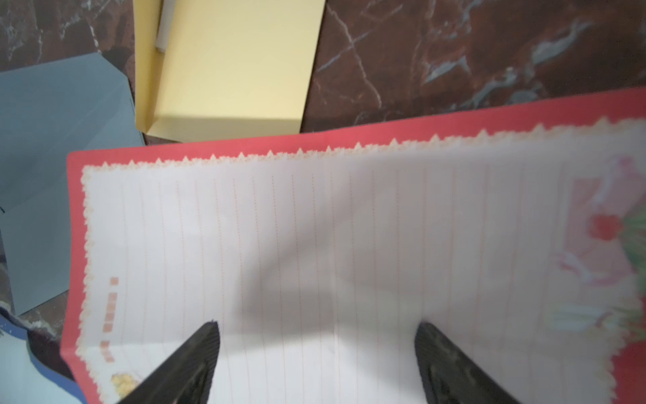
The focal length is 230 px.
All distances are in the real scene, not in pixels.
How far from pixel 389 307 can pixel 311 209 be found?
0.053 meters

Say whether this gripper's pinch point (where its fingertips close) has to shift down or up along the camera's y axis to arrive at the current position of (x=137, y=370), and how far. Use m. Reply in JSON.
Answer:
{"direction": "down", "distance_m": 0.031}

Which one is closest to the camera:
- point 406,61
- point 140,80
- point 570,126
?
point 570,126

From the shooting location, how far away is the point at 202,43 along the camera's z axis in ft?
0.436

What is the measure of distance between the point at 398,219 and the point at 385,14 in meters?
0.085

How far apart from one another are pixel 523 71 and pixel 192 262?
16.0cm

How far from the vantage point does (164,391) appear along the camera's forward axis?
6.3 cm

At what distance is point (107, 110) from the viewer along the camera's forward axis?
6.48 inches

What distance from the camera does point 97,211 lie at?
0.110 meters

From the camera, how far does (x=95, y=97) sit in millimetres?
166

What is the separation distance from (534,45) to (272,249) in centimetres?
12.9

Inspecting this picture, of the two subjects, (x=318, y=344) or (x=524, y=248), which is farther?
(x=318, y=344)

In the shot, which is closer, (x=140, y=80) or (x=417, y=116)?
(x=417, y=116)

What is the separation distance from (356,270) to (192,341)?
68 millimetres

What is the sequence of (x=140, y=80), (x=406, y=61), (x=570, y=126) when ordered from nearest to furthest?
1. (x=570, y=126)
2. (x=406, y=61)
3. (x=140, y=80)

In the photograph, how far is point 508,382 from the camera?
87mm

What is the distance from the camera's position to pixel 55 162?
0.619 ft

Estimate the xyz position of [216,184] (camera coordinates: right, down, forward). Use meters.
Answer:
(-0.047, -0.008, 0.107)

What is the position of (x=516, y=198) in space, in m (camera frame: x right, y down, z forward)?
(0.075, -0.002, 0.084)

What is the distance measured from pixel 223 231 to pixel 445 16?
0.428 ft

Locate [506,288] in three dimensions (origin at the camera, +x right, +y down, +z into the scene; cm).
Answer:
(7.3, 3.0, 8.6)

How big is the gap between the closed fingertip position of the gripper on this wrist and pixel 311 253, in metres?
0.031

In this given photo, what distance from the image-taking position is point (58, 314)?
193 mm

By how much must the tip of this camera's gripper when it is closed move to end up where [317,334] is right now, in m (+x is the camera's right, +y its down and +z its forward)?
(0.000, 0.007, 0.013)

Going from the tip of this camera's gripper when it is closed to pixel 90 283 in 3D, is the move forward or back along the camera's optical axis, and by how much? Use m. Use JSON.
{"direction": "forward", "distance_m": 0.019}

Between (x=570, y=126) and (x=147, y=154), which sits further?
(x=147, y=154)

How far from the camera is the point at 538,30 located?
83 mm
